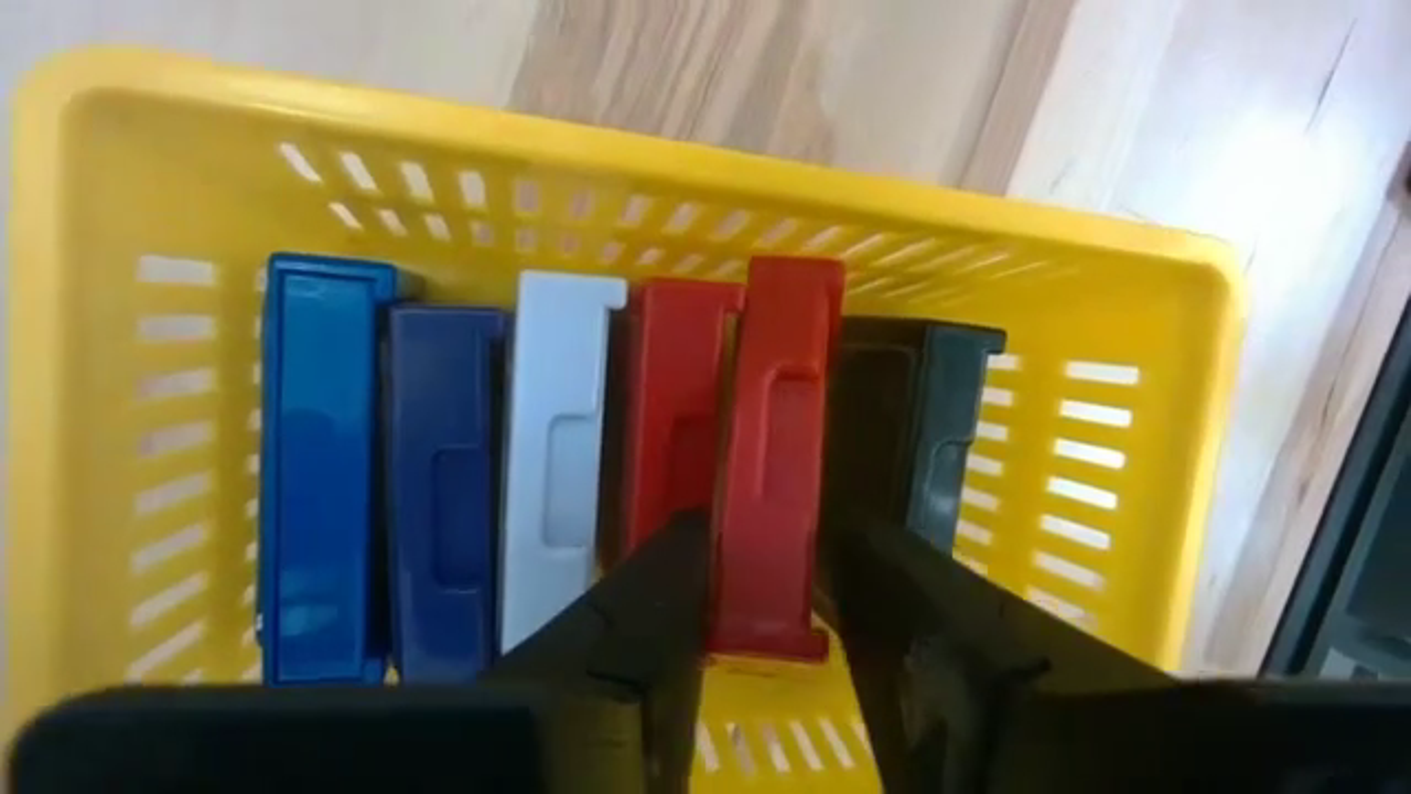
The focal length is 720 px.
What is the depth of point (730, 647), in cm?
8.6
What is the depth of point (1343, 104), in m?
0.177
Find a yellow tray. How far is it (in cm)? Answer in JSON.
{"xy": [1147, 420], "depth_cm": 11.3}
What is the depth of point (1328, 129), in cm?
17.7
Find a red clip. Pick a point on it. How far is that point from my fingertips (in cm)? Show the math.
Where the fingertips would meet: at (776, 528), depth ≈ 11.0 cm
Red clip: at (772, 453), depth ≈ 8.8 cm
Forward = object depth - fingertip depth = 8.8 - 11.0 = -2.2 cm
Right of the fingertips ≈ -0.2 cm
Down from the fingertips ≈ -1.3 cm
Distance = sqrt(forward^2 + right^2 + down^2) = sqrt((-2.2)^2 + (-0.2)^2 + (-1.3)^2) = 2.6 cm
